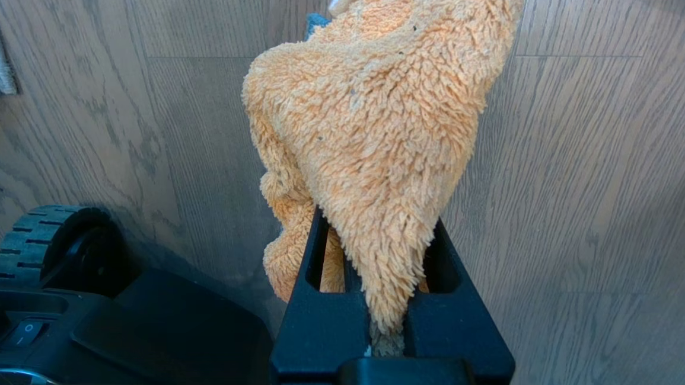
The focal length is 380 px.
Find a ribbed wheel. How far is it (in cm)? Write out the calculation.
Position in the image: (36, 243)
Opposite edges: (22, 216), (59, 259)
Size in the image = sqrt((59 - 22)^2 + (259 - 216)^2) = 57 px
Physical size ≈ 6.1 cm
Distance from the camera = focal length * physical size / size in the image = 380 * 6.1 / 57 = 40.7 cm
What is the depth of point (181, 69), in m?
0.41
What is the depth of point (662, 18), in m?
0.37
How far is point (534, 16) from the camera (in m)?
0.37
